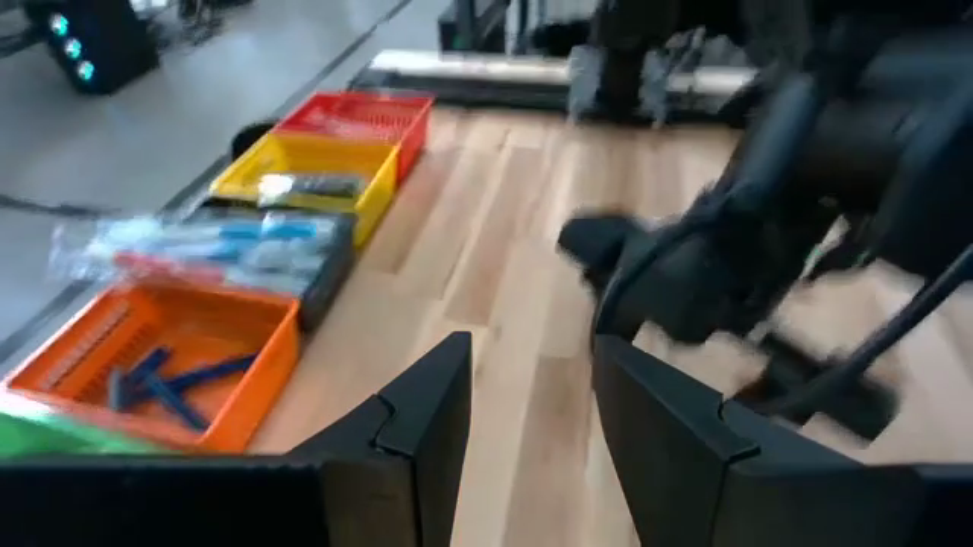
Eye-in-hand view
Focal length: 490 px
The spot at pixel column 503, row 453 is 0 mm above the work surface.
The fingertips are 219 mm off the work surface.
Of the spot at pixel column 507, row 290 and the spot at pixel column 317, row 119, the spot at pixel column 317, row 119 is higher.
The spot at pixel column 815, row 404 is 117 mm above the work surface.
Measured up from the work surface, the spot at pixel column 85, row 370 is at 31 mm.
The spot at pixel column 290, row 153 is 37 mm above the work surface.
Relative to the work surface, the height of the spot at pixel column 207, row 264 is 58 mm.
